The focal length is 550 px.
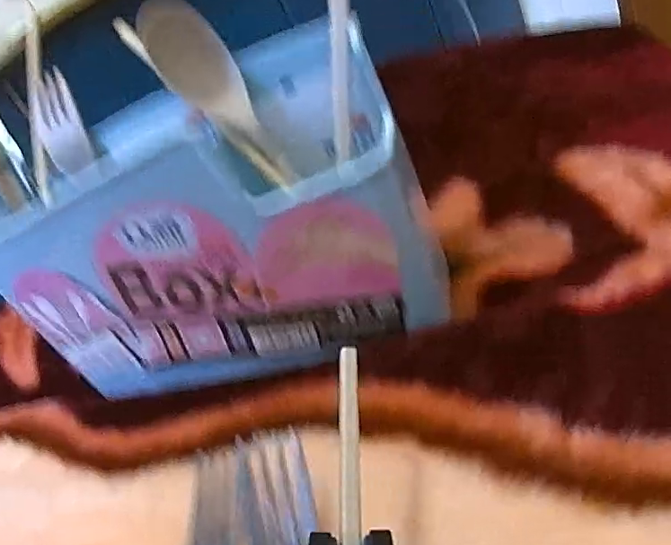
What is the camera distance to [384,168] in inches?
6.89

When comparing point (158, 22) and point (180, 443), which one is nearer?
point (158, 22)

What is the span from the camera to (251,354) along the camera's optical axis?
0.223 meters

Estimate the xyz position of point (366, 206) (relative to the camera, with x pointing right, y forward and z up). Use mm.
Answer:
(10, 179, 22)

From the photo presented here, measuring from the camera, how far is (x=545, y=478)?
5.60 inches

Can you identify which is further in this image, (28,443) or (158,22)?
(28,443)

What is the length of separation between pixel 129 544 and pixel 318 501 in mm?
82

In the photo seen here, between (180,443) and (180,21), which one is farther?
(180,443)

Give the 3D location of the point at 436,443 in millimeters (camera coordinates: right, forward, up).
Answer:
(32, 166, -54)

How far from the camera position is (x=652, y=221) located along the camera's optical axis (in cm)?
21.4

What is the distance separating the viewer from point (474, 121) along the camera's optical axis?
320mm

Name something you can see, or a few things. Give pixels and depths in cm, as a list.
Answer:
- fuzzy blanket (657, 341): 16.0 cm

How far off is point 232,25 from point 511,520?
907mm

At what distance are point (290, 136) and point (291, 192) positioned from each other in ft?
0.186

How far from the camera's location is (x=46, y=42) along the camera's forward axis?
664 millimetres

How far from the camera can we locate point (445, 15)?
1197 millimetres

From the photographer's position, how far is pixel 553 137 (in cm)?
27.6

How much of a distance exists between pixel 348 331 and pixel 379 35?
102.0cm
